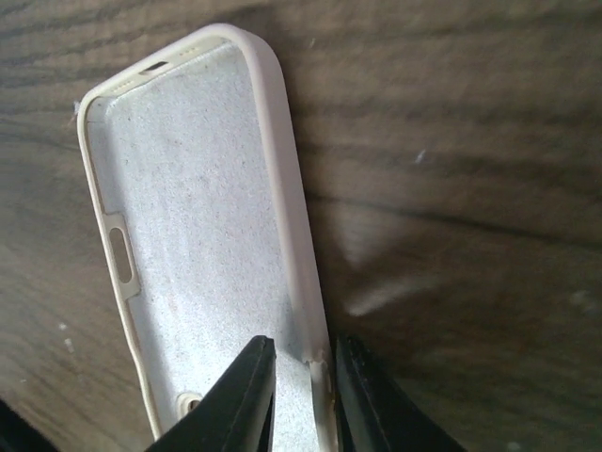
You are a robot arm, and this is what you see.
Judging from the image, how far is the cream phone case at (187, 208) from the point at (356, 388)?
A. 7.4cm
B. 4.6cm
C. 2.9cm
A
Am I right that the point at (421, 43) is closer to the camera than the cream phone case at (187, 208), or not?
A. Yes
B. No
A
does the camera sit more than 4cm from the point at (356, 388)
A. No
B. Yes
B
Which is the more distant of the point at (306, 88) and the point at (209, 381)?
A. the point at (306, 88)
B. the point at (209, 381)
B
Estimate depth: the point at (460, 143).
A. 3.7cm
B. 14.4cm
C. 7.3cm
C
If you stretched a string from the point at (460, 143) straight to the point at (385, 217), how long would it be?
2.2cm
